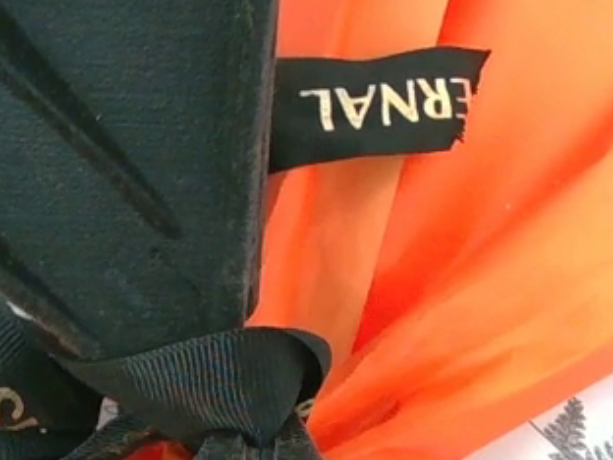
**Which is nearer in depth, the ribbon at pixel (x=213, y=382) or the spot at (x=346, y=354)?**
the ribbon at pixel (x=213, y=382)

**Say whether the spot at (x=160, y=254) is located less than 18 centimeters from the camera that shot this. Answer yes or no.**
yes

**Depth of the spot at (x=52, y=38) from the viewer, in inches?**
roughly 3.7 inches

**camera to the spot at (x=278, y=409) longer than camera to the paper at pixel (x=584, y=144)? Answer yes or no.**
no

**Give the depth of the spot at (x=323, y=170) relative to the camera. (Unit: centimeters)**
roughly 18.3 centimeters

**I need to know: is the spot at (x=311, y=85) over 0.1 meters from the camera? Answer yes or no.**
yes

